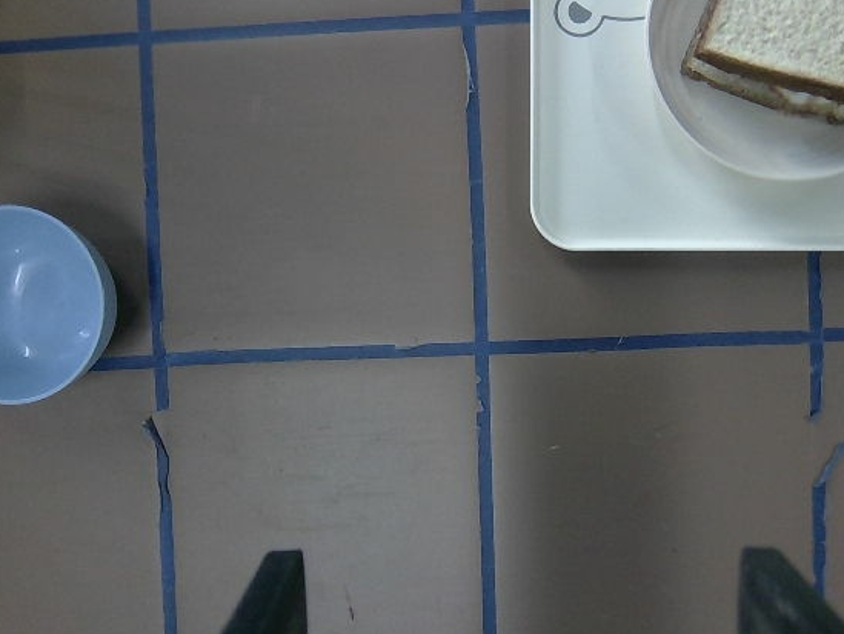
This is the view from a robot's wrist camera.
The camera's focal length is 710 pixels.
How far is the plate at x=758, y=140 from where the fingertips are? (in mm) about 443 millimeters
By how much, and which way, is the bread at x=803, y=28 off to the side of the gripper? (in mm) right by 210 millimeters
If I wanted my jaws lined up with the tray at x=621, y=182, how far would I slide sideways? (in mm) right by 101 millimeters
How much reach is still needed along the approach axis to get level with the tray? (in mm) about 369 millimeters
How far past the fingertips, in the pointing direction, is the bread at x=803, y=28? (in mm) about 335 millimeters
